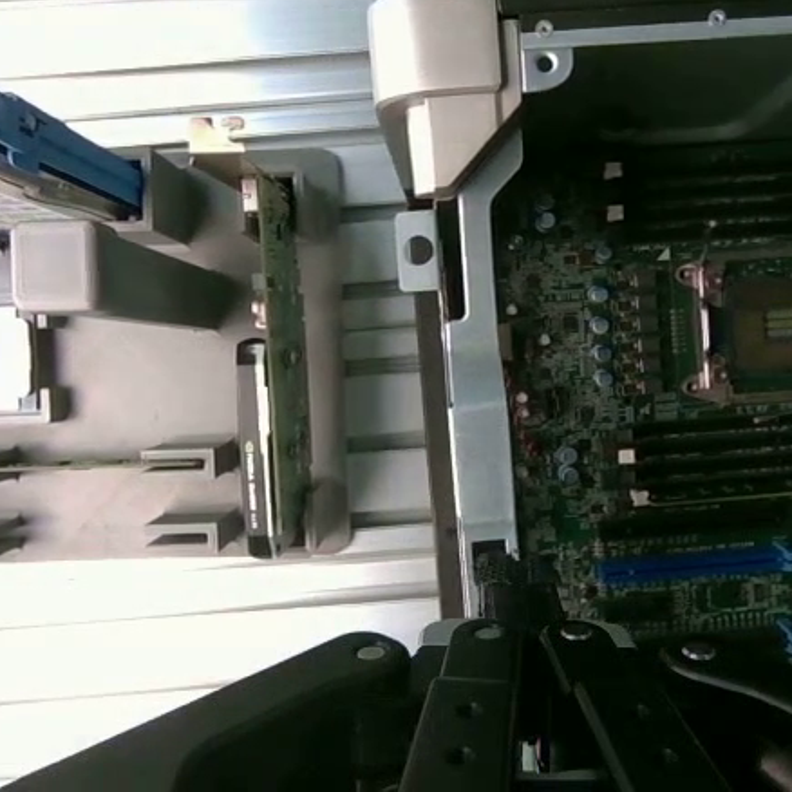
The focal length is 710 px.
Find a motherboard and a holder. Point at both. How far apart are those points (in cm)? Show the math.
Motherboard: pixel (749, 523), depth ≈ 35.4 cm
Holder: pixel (114, 275), depth ≈ 23.8 cm
Offset across the image ≈ 27.9 cm
Depth offset = 35.4 − 23.8 = 11.6 cm
Distance = √(offset across the image² + depth offset²) = √(27.9² + 11.6²) = 30.2 cm
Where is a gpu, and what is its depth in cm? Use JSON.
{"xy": [272, 378], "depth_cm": 28.9}
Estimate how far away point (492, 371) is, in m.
0.211
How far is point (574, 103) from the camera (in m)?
0.270
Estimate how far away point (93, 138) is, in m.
0.369
